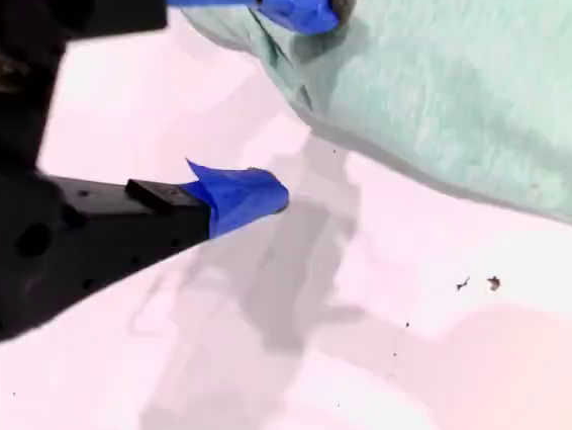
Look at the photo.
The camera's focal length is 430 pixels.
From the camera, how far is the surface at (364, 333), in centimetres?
13.8 centimetres.
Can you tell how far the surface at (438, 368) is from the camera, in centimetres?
12.4 centimetres.
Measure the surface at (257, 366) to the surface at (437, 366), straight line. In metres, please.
0.065 metres.
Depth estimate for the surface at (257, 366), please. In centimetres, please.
15.9 centimetres.
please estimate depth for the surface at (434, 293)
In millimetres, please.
127 millimetres.
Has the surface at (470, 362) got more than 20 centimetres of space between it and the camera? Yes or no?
No.
